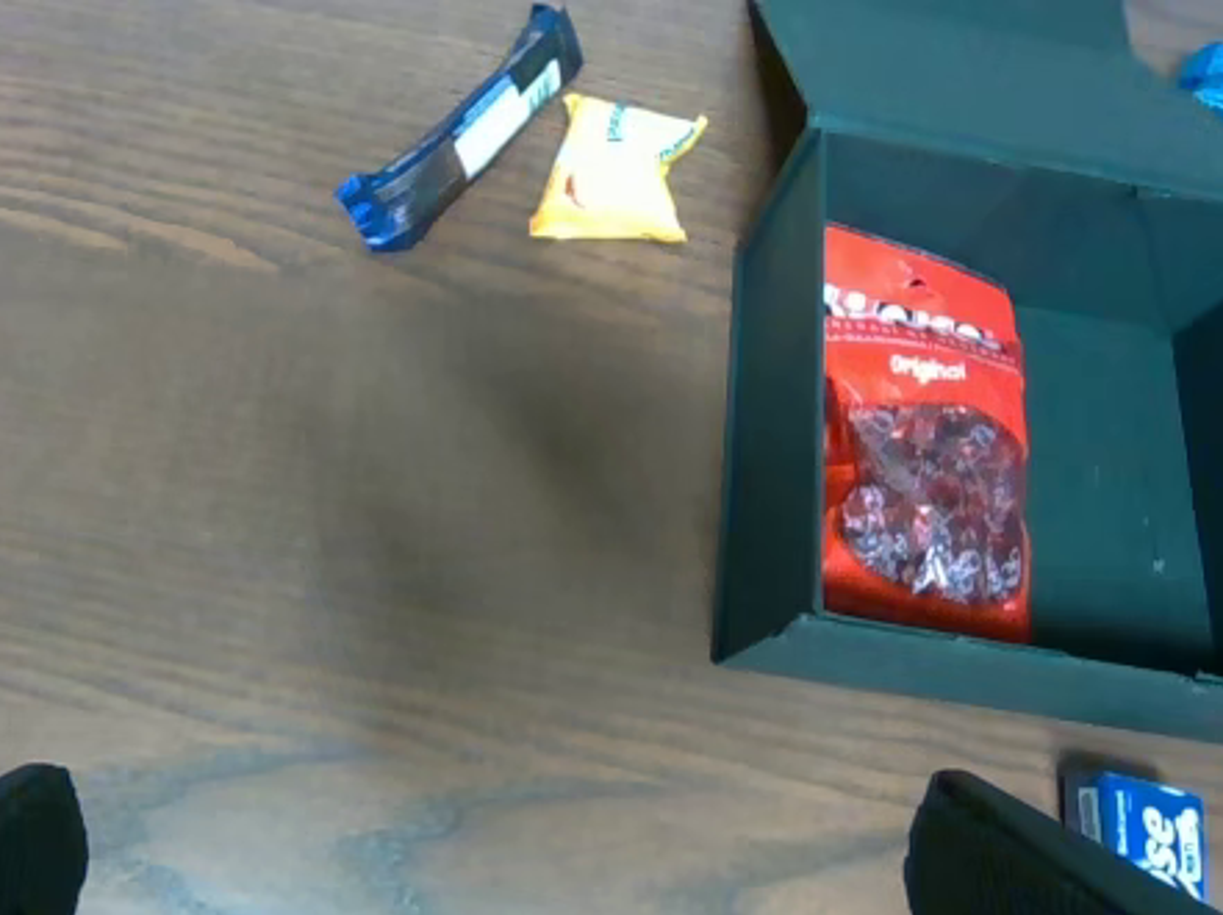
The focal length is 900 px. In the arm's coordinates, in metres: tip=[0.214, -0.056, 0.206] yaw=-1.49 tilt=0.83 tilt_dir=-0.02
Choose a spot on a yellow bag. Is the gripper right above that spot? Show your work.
Yellow bag: at (608, 203)
Where the gripper would land: (416, 836)
Offset right in the image ≈ 0.068 m
Offset up in the image ≈ 0.240 m
Image right, in the arm's axes = (cos(yaw), sin(yaw)) = (cos(-1.49), sin(-1.49)) = (0.081, -0.997)
Image up, in the arm's axes = (-sin(yaw), cos(yaw)) = (0.997, 0.081)
Move = offset right × image right + offset up × image up = 0.068 × (0.081, -0.997) + 0.240 × (0.997, 0.081) = (0.245, -0.048) m
New position = tip + move = (0.214, -0.056) + (0.245, -0.048) = (0.459, -0.104) m
Distance to move = √(0.245² + (-0.048)²) = 0.250 m
Lined up (within 0.02 m)? 0.250 ≥ 0.02, so no
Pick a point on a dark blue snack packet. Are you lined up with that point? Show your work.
Dark blue snack packet: at (392, 198)
Where the gripper would land: (416, 836)
Offset right in the image ≈ -0.019 m
Offset up in the image ≈ 0.234 m
Image right, in the arm's axes = (cos(yaw), sin(yaw)) = (cos(-1.49), sin(-1.49)) = (0.081, -0.997)
Image up, in the arm's axes = (-sin(yaw), cos(yaw)) = (0.997, 0.081)
Move = offset right × image right + offset up × image up = -0.019 × (0.081, -0.997) + 0.234 × (0.997, 0.081) = (0.232, 0.038) m
New position = tip + move = (0.214, -0.056) + (0.232, 0.038) = (0.446, -0.018) m
Distance to move = √(0.232² + 0.038²) = 0.235 m
Lined up (within 0.02 m)? 0.235 ≥ 0.02, so no
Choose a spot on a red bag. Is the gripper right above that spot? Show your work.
Red bag: at (922, 530)
Where the gripper would land: (416, 836)
Offset right in the image ≈ 0.166 m
Offset up in the image ≈ 0.098 m
Image right, in the arm's axes = (cos(yaw), sin(yaw)) = (cos(-1.49), sin(-1.49)) = (0.081, -0.997)
Image up, in the arm's axes = (-sin(yaw), cos(yaw)) = (0.997, 0.081)
Move = offset right × image right + offset up × image up = 0.166 × (0.081, -0.997) + 0.098 × (0.997, 0.081) = (0.111, -0.158) m
New position = tip + move = (0.214, -0.056) + (0.111, -0.158) = (0.325, -0.214) m
Distance to move = √(0.111² + (-0.158)²) = 0.193 m
Lined up (within 0.02 m)? 0.193 ≥ 0.02, so no
